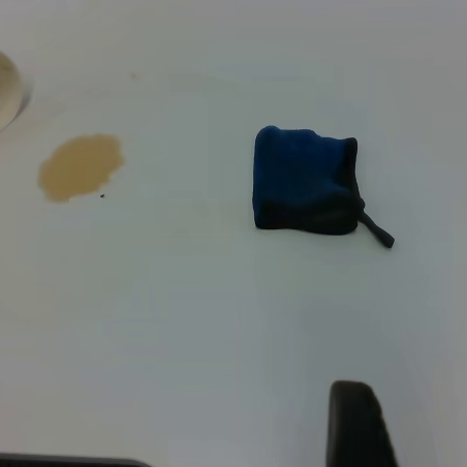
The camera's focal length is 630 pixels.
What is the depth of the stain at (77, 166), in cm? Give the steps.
Actual size ≈ 8.3 cm
Edge pixels: (38, 179), (119, 153)
Size in pixels = sqrt((119 - 38)^2 + (179 - 153)^2) = 85 px
Depth = focal length * actual size / size in pixels = 630 * 8.3 / 85 = 61.5 cm
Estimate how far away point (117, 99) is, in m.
0.674
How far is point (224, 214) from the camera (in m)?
0.583
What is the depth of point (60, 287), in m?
0.552
